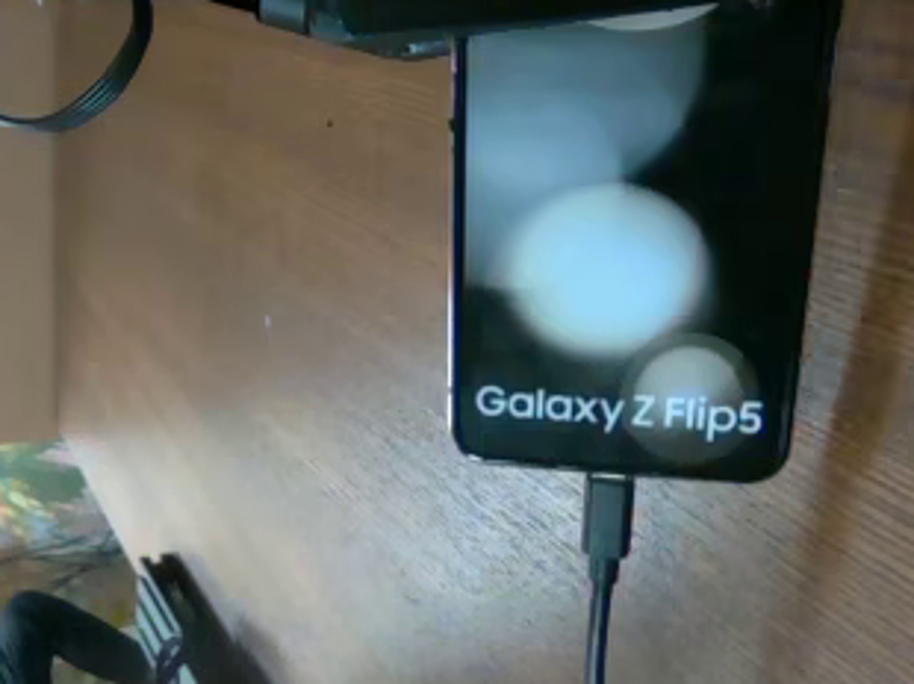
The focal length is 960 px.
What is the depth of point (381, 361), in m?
0.357
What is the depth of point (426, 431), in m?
0.334
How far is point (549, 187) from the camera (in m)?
0.189
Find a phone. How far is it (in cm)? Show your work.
Position in the image: (641, 122)
Opposite edges: (455, 159), (816, 189)
Apparent size = √((816 − 455)² + (189 − 159)²) = 362 px
Actual size ≈ 6.8 cm
Distance = focal length × actual size / apparent size = 960 × 6.8 / 362 = 18.0 cm
